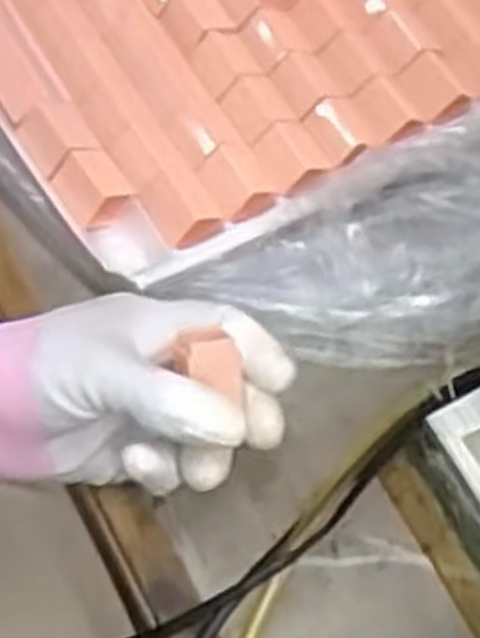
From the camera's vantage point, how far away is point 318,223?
51.0cm

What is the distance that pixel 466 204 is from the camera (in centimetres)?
52.9

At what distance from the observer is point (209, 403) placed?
40.5 centimetres

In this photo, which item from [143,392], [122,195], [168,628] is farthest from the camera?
[122,195]

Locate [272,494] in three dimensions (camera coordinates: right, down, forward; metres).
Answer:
(0.014, 0.076, 0.494)

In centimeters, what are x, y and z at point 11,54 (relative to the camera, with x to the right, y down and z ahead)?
(-11.5, -13.3, 53.8)

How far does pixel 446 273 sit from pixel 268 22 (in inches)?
6.16

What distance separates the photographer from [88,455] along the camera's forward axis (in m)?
0.442

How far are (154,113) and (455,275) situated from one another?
16.6cm

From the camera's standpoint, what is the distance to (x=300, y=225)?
51.1 centimetres

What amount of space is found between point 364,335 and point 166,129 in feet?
0.450

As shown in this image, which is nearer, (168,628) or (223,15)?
(168,628)

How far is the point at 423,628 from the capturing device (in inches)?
18.81

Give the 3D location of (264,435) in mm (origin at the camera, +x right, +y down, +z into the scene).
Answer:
(10, 45, 437)

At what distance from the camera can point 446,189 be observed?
0.526 metres

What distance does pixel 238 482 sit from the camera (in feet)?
1.621

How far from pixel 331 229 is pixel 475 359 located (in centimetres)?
9.1

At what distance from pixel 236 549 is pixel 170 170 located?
0.173 meters

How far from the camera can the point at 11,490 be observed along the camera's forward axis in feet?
1.982

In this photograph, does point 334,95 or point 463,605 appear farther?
point 334,95

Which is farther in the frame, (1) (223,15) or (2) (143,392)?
(1) (223,15)

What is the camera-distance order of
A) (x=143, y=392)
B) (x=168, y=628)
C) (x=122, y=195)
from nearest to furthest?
(x=143, y=392) < (x=168, y=628) < (x=122, y=195)

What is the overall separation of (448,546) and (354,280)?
0.124m
